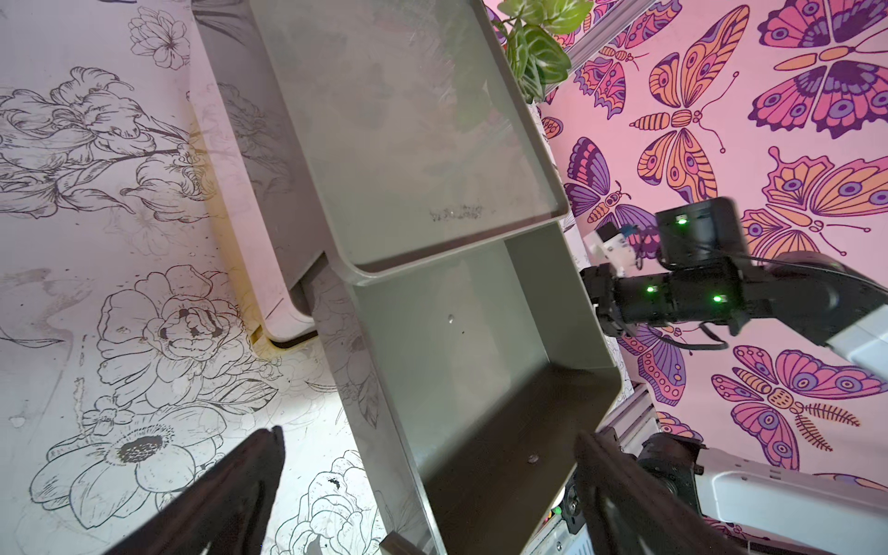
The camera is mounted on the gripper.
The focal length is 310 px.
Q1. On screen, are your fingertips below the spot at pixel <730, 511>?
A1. no

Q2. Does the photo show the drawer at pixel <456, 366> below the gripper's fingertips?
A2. no

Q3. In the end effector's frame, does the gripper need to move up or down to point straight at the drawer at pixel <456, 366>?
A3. down

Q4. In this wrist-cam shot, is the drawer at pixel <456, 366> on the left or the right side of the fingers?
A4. right

